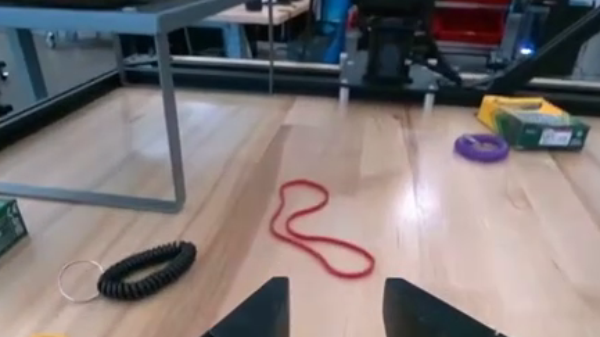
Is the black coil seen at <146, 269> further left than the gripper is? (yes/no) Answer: Yes
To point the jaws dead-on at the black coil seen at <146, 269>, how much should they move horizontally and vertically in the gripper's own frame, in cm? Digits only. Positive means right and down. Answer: -10.4, 6.5
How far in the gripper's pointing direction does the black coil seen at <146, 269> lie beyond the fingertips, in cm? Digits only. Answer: 15.0
